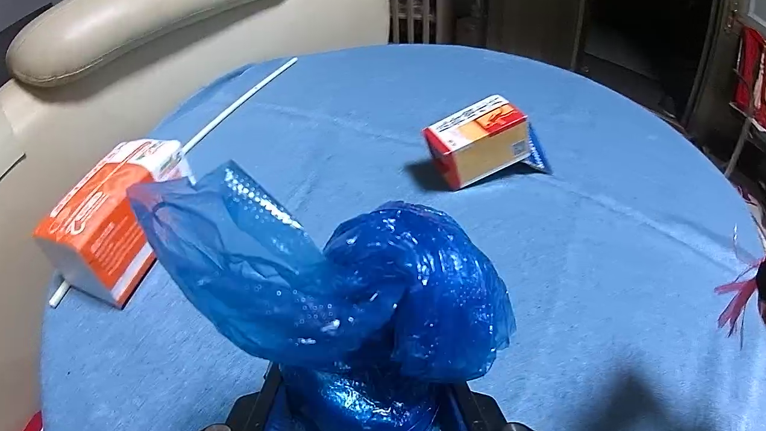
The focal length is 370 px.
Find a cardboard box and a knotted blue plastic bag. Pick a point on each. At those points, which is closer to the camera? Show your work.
Cardboard box: pixel (487, 137), depth ≈ 27.0 cm
Knotted blue plastic bag: pixel (399, 311), depth ≈ 7.7 cm
Comparison: 7.7 < 27.0
Answer: knotted blue plastic bag
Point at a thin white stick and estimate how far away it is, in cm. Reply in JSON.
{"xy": [293, 60], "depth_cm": 58.5}
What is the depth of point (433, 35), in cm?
176.5
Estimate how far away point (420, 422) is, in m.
0.094
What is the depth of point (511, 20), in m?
1.467
